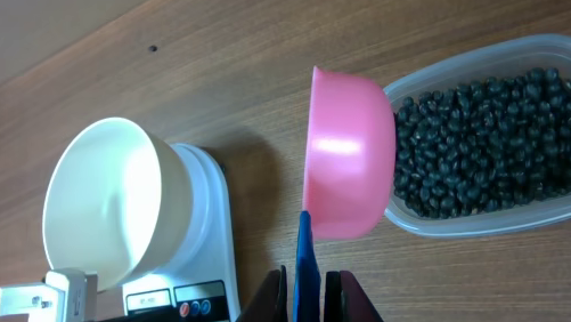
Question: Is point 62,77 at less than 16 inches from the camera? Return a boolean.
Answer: False

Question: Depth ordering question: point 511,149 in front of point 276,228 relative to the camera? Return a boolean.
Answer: True

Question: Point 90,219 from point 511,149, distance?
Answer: Approx. 16.6 inches.

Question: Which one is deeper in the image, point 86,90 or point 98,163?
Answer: Point 86,90.

